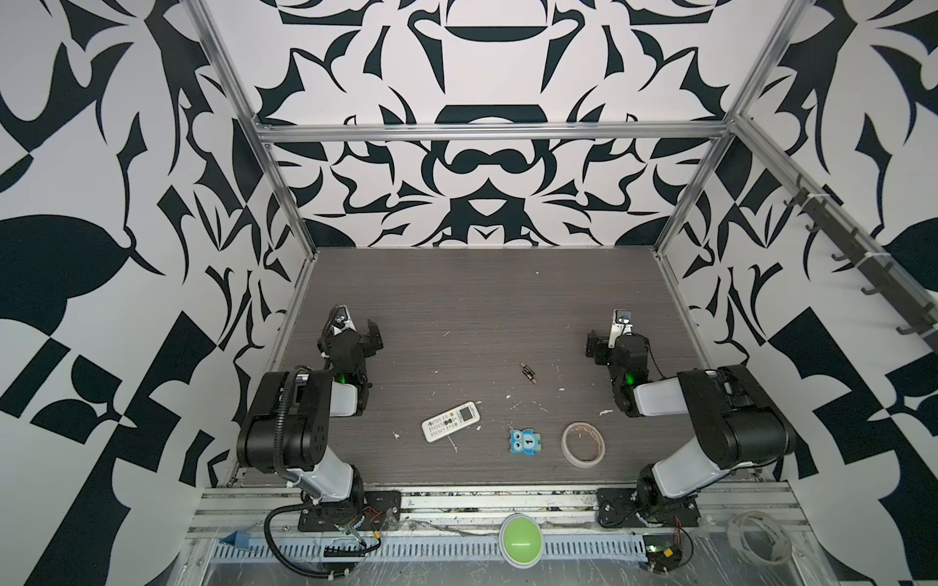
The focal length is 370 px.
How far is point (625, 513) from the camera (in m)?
0.746
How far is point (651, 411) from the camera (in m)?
0.667
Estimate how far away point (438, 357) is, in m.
0.988
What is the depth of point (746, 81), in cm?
86.7
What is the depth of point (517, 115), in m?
0.941
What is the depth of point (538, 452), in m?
0.822
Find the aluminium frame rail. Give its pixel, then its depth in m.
(375, 129), 0.960 m
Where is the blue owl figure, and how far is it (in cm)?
(528, 441), 82.8 cm
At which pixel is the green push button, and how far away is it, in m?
(521, 535), 0.710 m
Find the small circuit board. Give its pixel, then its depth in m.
(662, 553), 0.716 m
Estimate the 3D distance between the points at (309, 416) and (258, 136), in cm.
78.6
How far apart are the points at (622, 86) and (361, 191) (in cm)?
74.5
